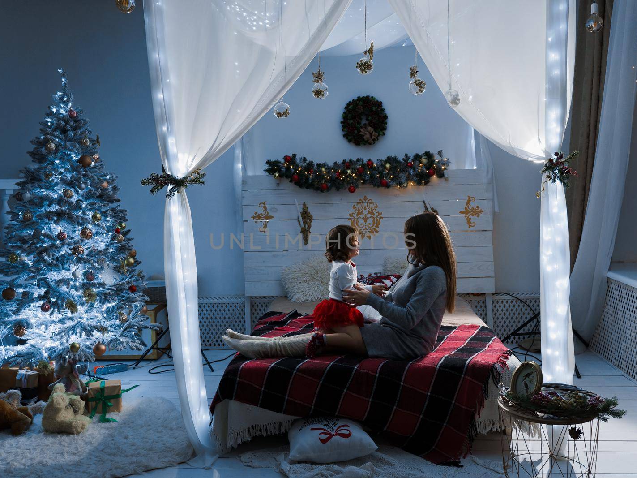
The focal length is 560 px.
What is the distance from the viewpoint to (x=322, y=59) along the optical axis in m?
4.99

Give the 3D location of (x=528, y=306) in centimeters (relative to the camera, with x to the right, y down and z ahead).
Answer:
(184, 59, 497)

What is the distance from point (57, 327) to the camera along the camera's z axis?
384 centimetres

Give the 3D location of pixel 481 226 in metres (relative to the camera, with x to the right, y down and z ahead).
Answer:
(1.38, -0.11, 4.78)

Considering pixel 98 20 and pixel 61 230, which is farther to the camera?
pixel 98 20

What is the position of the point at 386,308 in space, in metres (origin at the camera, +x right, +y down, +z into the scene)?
(0.36, 0.37, 3.01)

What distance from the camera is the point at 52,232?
377cm

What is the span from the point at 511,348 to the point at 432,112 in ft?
6.97

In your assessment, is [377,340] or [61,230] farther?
[61,230]

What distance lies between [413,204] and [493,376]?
2.17m

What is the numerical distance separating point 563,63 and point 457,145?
2173 mm

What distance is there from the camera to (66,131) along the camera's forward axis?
152 inches

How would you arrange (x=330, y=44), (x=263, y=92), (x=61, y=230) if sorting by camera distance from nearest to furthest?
(x=263, y=92) → (x=61, y=230) → (x=330, y=44)

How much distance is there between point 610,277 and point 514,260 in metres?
0.86

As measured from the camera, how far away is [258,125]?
504 cm

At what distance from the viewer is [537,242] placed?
497cm

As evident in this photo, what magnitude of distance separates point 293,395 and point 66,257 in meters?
1.88

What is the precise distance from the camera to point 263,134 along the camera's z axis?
507cm

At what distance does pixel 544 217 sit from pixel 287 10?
5.54 ft

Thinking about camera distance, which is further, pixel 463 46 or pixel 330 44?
pixel 330 44

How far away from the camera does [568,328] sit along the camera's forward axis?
113 inches

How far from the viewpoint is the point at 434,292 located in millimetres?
2982

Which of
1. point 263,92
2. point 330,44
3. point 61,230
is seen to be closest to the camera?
point 263,92
